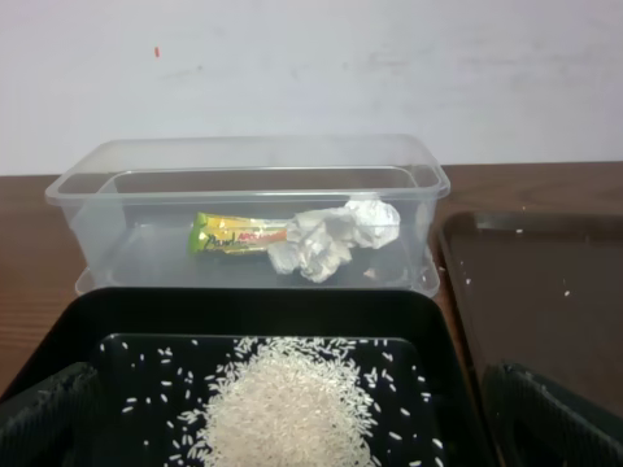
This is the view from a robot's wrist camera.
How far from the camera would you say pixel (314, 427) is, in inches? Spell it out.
Ten inches.
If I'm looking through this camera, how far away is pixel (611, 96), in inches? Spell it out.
Twenty-three inches.
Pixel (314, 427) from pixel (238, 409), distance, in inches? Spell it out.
Two inches.
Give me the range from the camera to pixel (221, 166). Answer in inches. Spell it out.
Twenty-one inches.
